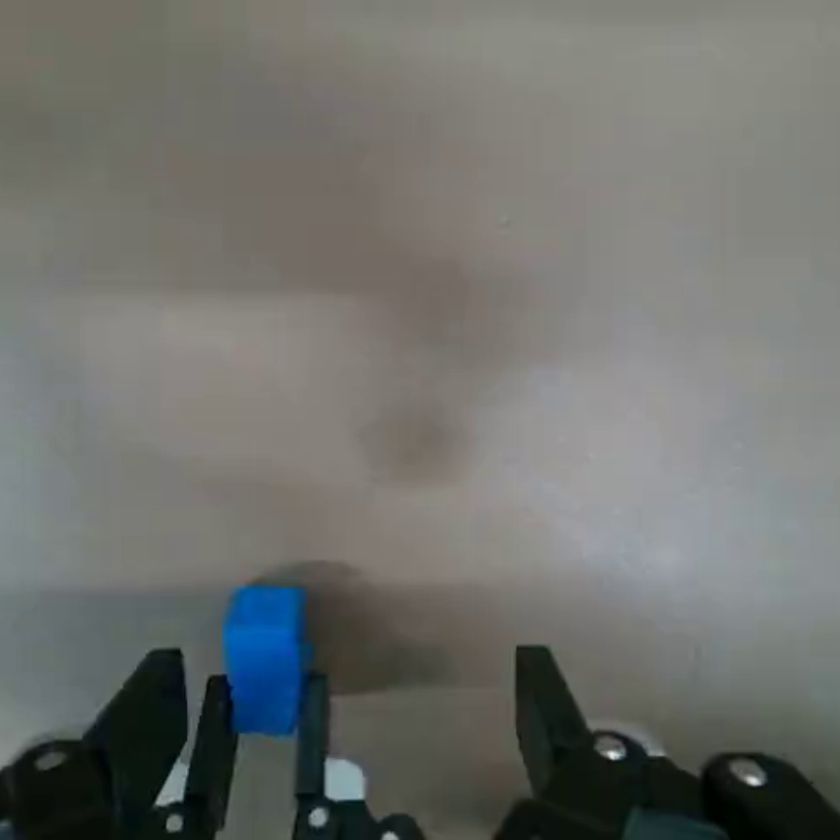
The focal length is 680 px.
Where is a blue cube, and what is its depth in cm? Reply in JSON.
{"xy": [263, 629], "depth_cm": 16.9}
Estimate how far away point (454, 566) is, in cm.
19.5
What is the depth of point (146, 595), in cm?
19.9
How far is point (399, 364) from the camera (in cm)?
17.5
